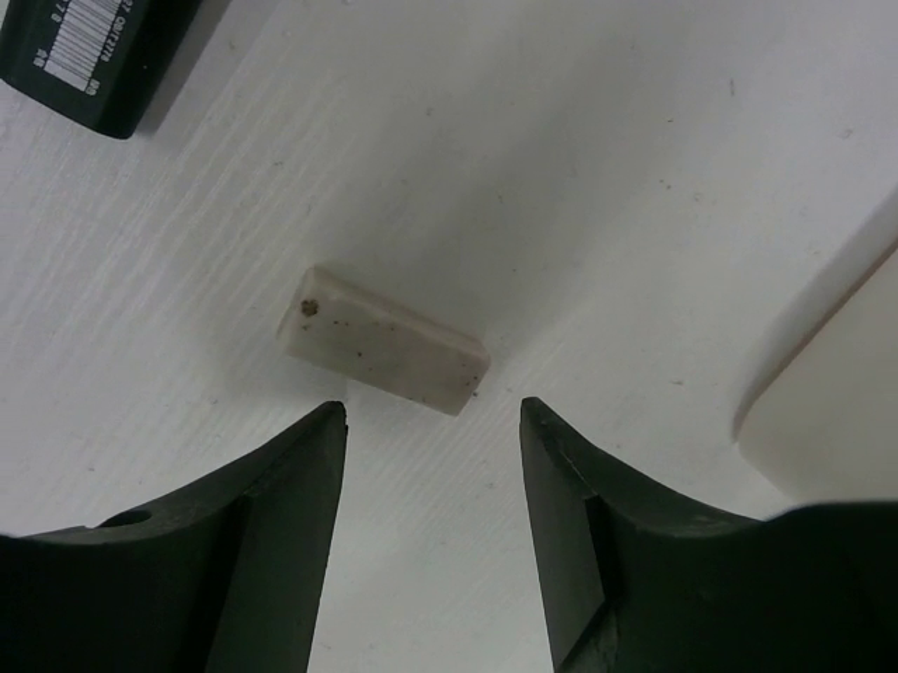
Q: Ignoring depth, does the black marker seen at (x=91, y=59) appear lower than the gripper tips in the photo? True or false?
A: False.
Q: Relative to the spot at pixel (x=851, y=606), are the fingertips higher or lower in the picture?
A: In the picture, the fingertips appear higher than the spot at pixel (x=851, y=606).
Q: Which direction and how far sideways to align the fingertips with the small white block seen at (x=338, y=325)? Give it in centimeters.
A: Looks like 2.3 cm left.
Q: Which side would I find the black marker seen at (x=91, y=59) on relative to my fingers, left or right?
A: Should be left.
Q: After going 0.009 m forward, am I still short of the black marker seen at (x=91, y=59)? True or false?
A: True
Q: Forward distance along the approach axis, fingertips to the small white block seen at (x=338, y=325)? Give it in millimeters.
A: The small white block seen at (x=338, y=325): 10 mm.
